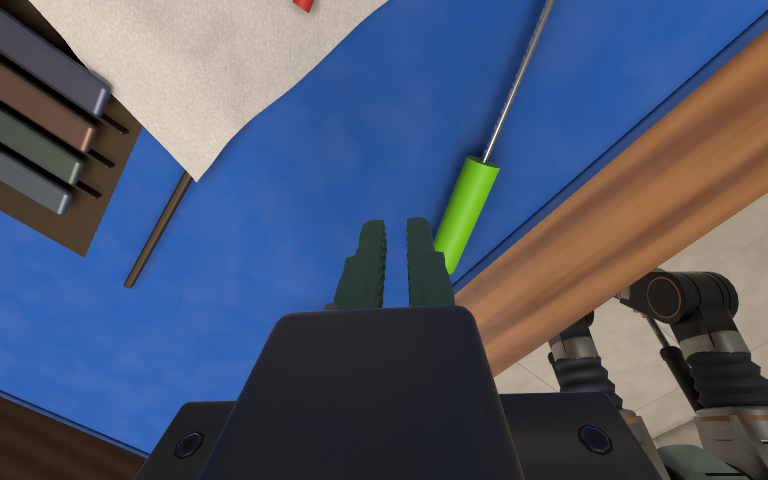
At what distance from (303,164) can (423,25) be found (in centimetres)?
13.9

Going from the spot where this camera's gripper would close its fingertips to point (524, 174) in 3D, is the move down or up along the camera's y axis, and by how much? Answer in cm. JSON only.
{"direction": "up", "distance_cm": 5.2}

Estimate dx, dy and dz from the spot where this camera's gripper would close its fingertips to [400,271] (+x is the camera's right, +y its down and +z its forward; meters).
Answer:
(0.010, 0.035, 0.153)

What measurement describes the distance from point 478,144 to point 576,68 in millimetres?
84

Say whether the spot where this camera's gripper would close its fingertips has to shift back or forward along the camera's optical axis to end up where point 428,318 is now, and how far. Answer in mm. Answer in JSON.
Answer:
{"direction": "back", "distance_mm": 121}

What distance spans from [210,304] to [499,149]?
0.33 meters

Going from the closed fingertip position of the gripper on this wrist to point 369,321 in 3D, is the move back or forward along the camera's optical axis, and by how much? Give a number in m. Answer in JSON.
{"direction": "back", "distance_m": 0.121}

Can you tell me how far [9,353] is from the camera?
1.309ft

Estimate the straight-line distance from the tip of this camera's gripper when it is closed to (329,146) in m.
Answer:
0.14

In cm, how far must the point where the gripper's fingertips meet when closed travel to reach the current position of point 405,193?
12.2

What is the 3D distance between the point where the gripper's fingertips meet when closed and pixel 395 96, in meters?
0.13

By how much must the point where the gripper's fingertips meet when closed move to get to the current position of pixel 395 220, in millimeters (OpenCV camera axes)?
(4, -14, 128)

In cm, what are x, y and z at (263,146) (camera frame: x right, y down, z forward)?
(-10.1, -7.8, 27.1)

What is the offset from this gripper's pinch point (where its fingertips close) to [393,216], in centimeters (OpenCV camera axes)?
(0.2, -1.8, 12.6)

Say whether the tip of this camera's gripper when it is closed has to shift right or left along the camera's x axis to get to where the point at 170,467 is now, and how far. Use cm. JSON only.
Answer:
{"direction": "left", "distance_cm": 4.1}

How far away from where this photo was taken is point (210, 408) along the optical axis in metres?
0.06

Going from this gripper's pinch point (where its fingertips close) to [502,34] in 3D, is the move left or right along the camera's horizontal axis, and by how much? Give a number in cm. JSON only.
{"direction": "right", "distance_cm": 7.7}

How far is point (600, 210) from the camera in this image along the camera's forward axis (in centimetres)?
29.9

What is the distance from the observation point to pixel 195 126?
0.26 metres

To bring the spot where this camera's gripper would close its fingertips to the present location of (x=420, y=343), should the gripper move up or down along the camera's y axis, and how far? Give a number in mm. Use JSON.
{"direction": "down", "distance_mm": 17}
